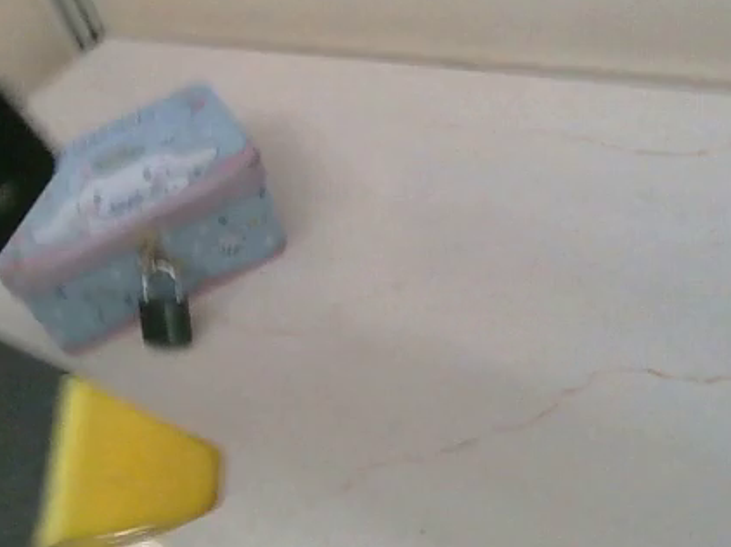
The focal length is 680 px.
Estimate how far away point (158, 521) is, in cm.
14.0
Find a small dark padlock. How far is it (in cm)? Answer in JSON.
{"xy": [163, 314], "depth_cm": 42.9}
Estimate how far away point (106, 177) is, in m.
0.443
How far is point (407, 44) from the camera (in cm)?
59.1
